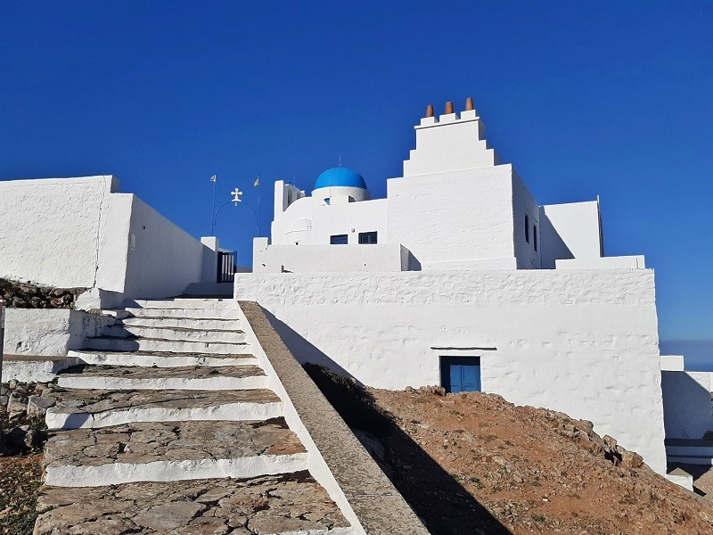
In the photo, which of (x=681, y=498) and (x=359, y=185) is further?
(x=359, y=185)

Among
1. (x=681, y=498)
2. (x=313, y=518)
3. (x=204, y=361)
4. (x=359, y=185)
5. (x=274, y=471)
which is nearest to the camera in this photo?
(x=313, y=518)

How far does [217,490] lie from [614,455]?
26.8 ft

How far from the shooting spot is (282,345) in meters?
7.09

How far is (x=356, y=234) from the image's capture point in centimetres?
1812

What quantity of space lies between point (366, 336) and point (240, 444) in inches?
269

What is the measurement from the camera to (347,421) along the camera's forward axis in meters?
8.47

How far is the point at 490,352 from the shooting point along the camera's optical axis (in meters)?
10.7

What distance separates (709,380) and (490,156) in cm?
859

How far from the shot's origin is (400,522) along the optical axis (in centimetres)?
307

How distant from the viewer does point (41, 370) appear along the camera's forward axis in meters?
5.96

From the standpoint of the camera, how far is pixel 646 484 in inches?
330

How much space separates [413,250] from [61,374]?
11.2 metres

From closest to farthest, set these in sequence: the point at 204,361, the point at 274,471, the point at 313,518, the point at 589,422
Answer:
the point at 313,518 → the point at 274,471 → the point at 204,361 → the point at 589,422

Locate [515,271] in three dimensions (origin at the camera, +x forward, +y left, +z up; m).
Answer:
(10.82, -3.15, -0.08)

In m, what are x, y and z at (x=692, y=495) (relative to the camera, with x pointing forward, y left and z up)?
(9.27, -5.71, -3.87)

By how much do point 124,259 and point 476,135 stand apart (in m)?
10.7

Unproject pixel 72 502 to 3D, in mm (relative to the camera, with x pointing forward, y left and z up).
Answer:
(3652, 1899, -1571)

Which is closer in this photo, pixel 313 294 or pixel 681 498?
pixel 681 498

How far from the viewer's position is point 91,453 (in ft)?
13.9

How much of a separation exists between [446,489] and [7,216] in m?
10.1

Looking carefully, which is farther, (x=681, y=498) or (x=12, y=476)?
(x=681, y=498)

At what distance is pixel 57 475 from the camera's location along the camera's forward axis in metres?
3.92
